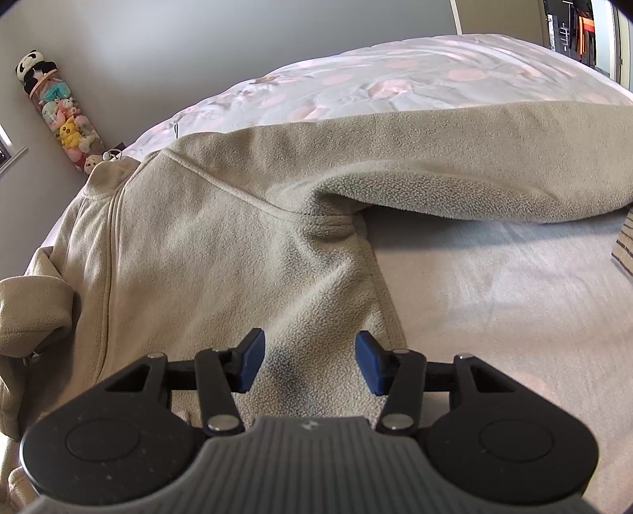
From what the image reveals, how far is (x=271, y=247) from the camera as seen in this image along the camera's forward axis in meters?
0.222

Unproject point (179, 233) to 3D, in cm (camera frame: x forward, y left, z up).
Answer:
(26.6, 12.7, 3.1)

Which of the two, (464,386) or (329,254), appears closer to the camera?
(464,386)

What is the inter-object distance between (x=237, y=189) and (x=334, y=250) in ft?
0.415

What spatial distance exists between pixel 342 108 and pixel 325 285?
34.8 cm

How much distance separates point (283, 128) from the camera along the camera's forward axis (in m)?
0.283

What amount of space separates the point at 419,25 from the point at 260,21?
87.3cm

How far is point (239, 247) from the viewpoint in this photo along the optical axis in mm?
238

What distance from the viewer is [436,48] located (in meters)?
0.558

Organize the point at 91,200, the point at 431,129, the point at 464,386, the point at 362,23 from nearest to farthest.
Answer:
the point at 464,386
the point at 431,129
the point at 91,200
the point at 362,23

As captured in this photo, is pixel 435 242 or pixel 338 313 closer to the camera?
pixel 338 313

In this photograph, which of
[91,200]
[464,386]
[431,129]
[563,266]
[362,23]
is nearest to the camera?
[464,386]

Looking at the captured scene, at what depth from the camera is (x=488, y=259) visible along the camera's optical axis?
0.181 meters

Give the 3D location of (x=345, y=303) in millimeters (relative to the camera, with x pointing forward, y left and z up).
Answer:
(177, -21, -22)

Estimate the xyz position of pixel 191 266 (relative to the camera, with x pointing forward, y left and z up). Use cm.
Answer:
(24.9, 10.6, -0.1)

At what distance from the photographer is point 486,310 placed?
0.526ft

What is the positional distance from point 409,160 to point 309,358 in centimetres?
18.1

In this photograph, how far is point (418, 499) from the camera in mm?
35

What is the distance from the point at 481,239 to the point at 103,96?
7.161ft

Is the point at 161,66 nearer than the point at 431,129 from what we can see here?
No

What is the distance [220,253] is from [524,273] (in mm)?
236

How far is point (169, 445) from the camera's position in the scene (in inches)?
1.81

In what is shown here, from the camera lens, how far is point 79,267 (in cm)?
28.7
